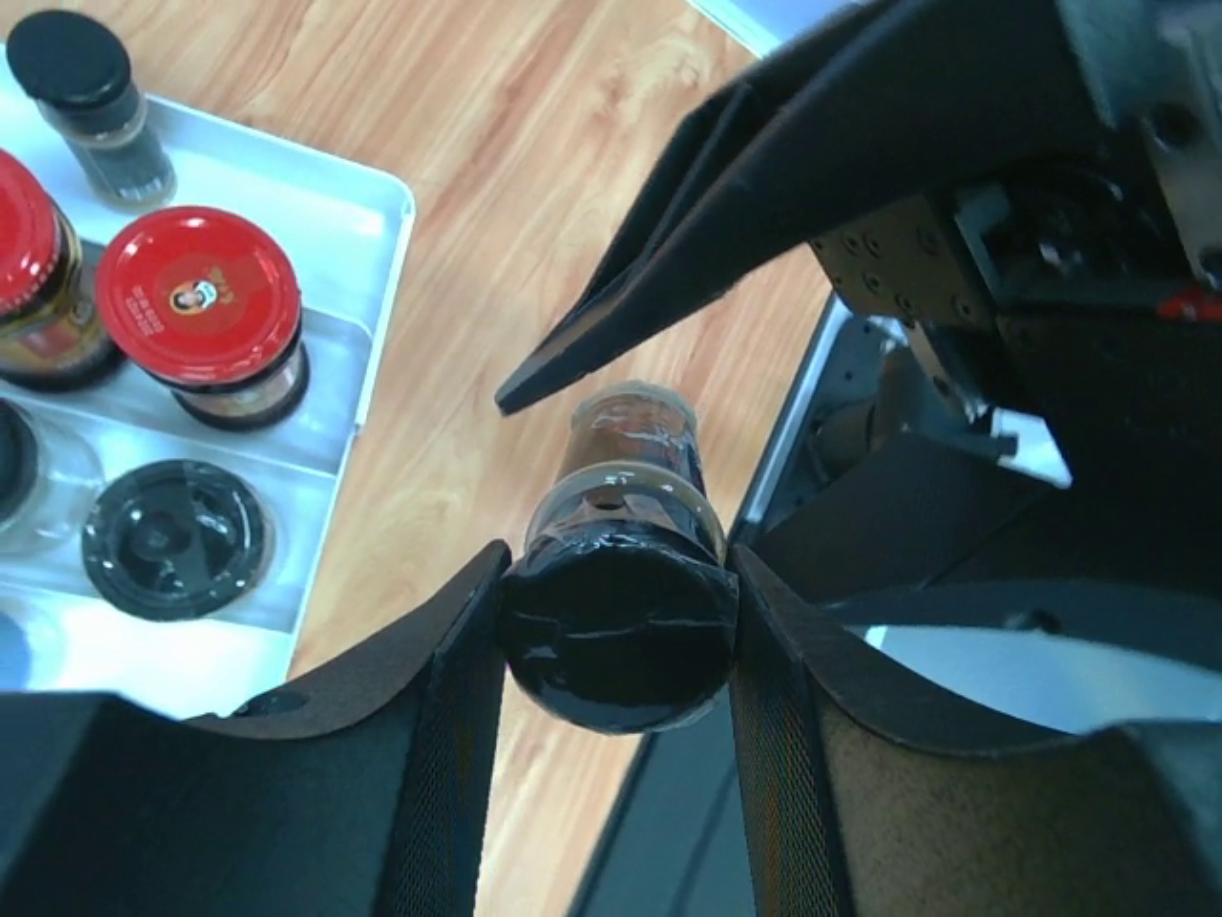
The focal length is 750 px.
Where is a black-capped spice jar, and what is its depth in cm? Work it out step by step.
Pixel: (69, 62)
Edges: (62, 132), (133, 81)
Size in the image = √((133 - 62)² + (132 - 81)²) = 87 px
True size ≈ 3.7 cm
Distance = focal length · true size / size in the image = 750 · 3.7 / 87 = 31.9 cm
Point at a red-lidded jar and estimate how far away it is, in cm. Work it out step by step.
Pixel: (197, 287)
Edges: (153, 375), (279, 248)
Size in the image = √((279 - 153)² + (375 - 248)²) = 179 px
True size ≈ 6.4 cm
Distance = focal length · true size / size in the image = 750 · 6.4 / 179 = 26.8 cm
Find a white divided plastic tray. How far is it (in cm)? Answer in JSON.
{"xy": [340, 214], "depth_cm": 42.3}
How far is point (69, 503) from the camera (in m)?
0.324
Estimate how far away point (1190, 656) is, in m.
0.122
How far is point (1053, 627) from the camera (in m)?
0.139
